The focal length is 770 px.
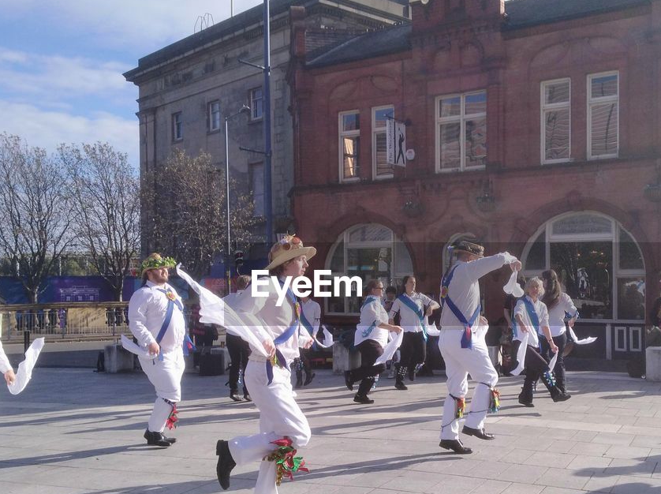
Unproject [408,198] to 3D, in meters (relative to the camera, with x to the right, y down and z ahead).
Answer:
(2.17, -1.33, 21.26)

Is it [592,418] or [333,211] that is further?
[333,211]

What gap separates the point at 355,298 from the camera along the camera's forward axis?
75.5 feet

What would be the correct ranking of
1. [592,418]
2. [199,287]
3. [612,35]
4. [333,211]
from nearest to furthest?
[199,287] < [592,418] < [612,35] < [333,211]

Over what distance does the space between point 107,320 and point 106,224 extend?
14.7 ft

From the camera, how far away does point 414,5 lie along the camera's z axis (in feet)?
69.8

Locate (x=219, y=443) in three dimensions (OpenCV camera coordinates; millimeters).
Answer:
(-816, 1447, 5682)

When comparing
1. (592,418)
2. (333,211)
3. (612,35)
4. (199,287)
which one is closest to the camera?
(199,287)

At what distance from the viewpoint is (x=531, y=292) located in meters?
10.6

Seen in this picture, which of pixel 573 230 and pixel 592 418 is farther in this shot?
pixel 573 230

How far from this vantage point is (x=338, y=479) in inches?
262

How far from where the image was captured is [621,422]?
9.11 metres

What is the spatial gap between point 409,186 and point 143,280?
1296cm

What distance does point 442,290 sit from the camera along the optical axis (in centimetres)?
793

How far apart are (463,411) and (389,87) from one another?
15.6 metres

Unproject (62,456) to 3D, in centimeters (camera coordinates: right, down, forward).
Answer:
(-283, 222, 824)

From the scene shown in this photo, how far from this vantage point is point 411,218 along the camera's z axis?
69.5ft

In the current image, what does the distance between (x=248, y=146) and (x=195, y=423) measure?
2300 cm

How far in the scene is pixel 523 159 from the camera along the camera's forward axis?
19484 millimetres

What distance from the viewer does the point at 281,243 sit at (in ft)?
19.1

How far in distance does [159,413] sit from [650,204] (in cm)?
1316

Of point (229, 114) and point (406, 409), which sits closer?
point (406, 409)

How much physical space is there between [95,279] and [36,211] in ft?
18.8
